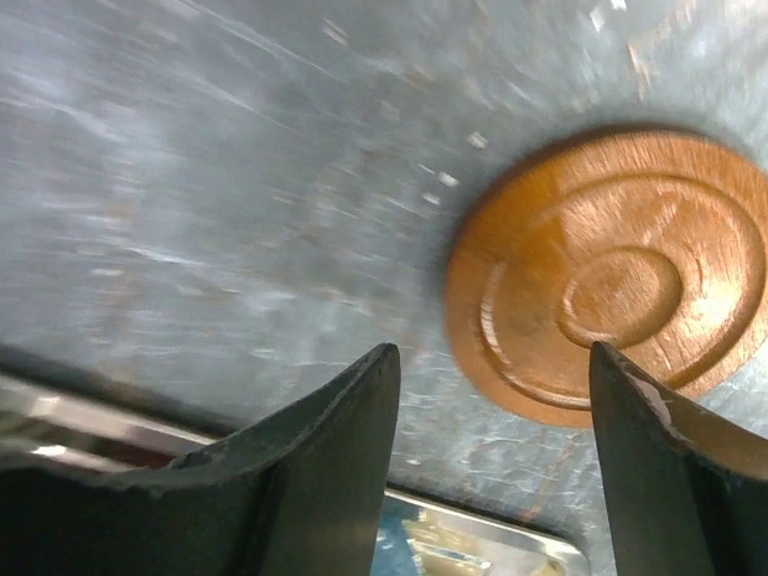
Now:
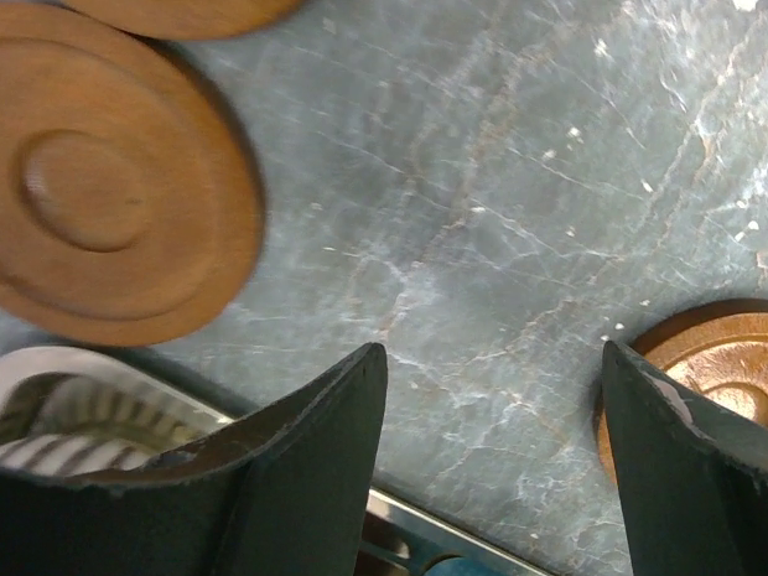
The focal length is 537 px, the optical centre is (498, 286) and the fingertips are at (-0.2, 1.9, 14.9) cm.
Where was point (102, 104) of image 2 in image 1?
out of view
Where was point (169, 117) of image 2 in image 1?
out of view
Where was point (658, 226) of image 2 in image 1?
[469, 13]
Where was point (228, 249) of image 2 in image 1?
out of view
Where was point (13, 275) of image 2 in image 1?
out of view
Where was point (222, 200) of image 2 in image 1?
out of view
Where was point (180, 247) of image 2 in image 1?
out of view
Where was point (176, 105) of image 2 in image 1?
out of view
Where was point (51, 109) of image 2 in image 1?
out of view
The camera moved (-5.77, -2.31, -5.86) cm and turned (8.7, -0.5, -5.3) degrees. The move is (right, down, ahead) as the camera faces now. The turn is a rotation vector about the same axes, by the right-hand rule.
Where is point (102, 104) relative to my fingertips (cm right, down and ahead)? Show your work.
Match in image 1: out of view, so can't triangulate
Estimated depth ≈ 15.7 cm
Right of the camera ≈ -11.8 cm
Down from the camera ≈ -5.4 cm
From the fingertips = (right, down, depth) - fingertips = (-11.8, -5.4, 15.7) - (-0.2, 1.9, 14.9) = (-11.6, -7.3, 0.8) cm
Would the fingertips close on that exact spot? no
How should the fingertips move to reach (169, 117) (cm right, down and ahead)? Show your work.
Match in image 1: out of view, so can't triangulate
Estimated depth ≈ 15.9 cm
Right of the camera ≈ -9.9 cm
Down from the camera ≈ -5.1 cm
From the fingertips = (right, down, depth) - fingertips = (-9.9, -5.1, 15.9) - (-0.2, 1.9, 14.9) = (-9.7, -7.0, 1.0) cm
Would the fingertips close on that exact spot? no
